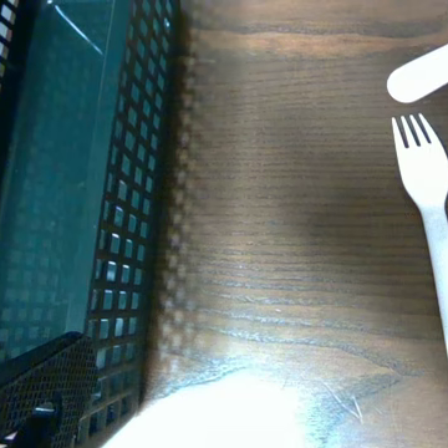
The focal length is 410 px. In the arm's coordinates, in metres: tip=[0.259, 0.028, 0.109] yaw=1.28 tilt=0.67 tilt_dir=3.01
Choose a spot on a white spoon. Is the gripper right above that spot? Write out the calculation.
White spoon: at (441, 66)
Spot straight below the gripper: (309, 343)
Error right in the image ≈ 0.077 m
Error up in the image ≈ 0.155 m
Image right, in the arm's axes = (cos(yaw), sin(yaw)) = (cos(1.28), sin(1.28)) = (0.287, 0.958)
Image up, in the arm's axes = (-sin(yaw), cos(yaw)) = (-0.958, 0.287)
Move = error right · image right + error up · image up = 0.077 · (0.287, 0.958) + 0.155 · (-0.958, 0.287) = (-0.126, 0.118) m
New position = tip + move = (0.259, 0.028) + (-0.126, 0.118) = (0.133, 0.146) m
Distance to move = √((-0.126)² + 0.118²) = 0.173 m
Lined up (within 0.02 m)? 0.173 ≥ 0.02, so no
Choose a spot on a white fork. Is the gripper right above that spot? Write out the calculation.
White fork: at (424, 167)
Spot straight below the gripper: (309, 343)
Error right in the image ≈ 0.063 m
Error up in the image ≈ 0.091 m
Image right, in the arm's axes = (cos(yaw), sin(yaw)) = (cos(1.28), sin(1.28)) = (0.287, 0.958)
Image up, in the arm's axes = (-sin(yaw), cos(yaw)) = (-0.958, 0.287)
Move = error right · image right + error up · image up = 0.063 · (0.287, 0.958) + 0.091 · (-0.958, 0.287) = (-0.069, 0.086) m
New position = tip + move = (0.259, 0.028) + (-0.069, 0.086) = (0.190, 0.114) m
Distance to move = √((-0.069)² + 0.086²) = 0.110 m
Lined up (within 0.02 m)? 0.110 ≥ 0.02, so no
